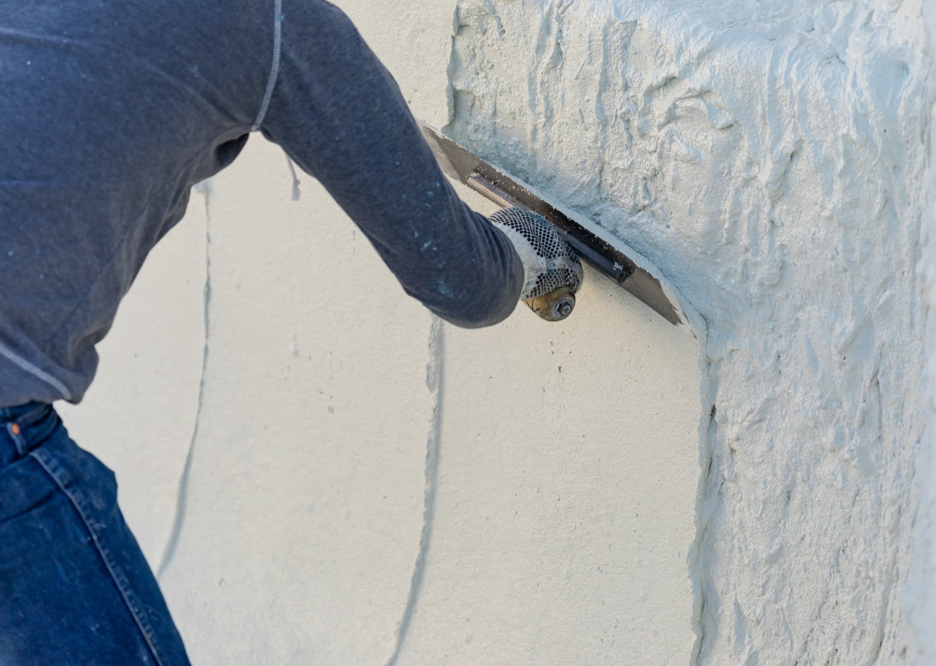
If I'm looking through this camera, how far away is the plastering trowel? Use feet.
approximately 5.0 ft
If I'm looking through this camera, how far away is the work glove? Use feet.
approximately 4.9 ft
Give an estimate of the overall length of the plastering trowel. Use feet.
approximately 1.1 ft
